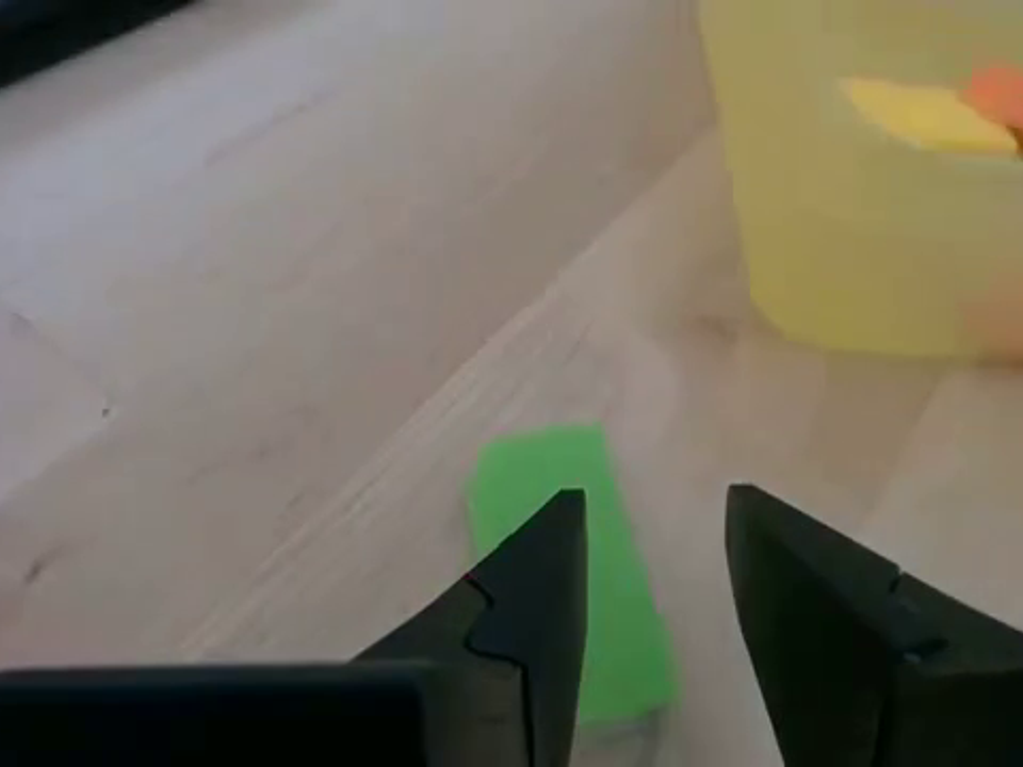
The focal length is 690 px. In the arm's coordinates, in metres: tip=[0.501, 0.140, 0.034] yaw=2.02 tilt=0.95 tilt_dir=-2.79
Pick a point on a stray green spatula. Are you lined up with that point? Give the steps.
Stray green spatula: at (621, 608)
Spot straight below the gripper: (615, 581)
Gap right in the picture ≈ 0.002 m
Gap up in the picture ≈ -0.005 m
Picture right, in the arm's axes = (cos(yaw), sin(yaw)) = (cos(2.02), sin(2.02)) = (-0.434, 0.901)
Picture up, in the arm's axes = (-sin(yaw), cos(yaw)) = (-0.901, -0.434)
Move = gap right × picture right + gap up × picture up = 0.002 × (-0.434, 0.901) + (-0.005) × (-0.901, -0.434) = (0.004, 0.004) m
Goal = tip + move = (0.501, 0.140) + (0.004, 0.004) = (0.505, 0.144) m
Length of the move = √(0.004² + 0.004²) = 0.006 m
Lined up (within 0.02 m)? 0.006 < 0.02, so yes
